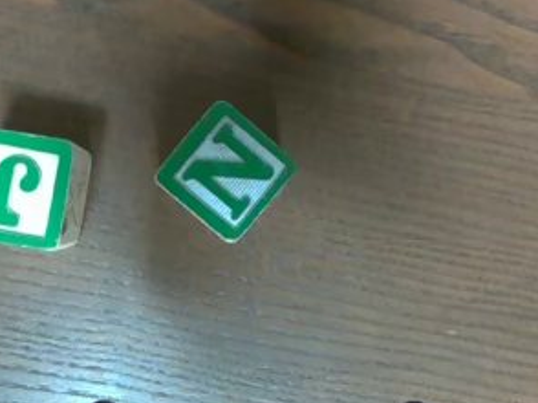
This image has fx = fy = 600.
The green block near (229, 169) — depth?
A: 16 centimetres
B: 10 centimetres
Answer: A
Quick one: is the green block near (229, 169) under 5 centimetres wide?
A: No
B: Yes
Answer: B
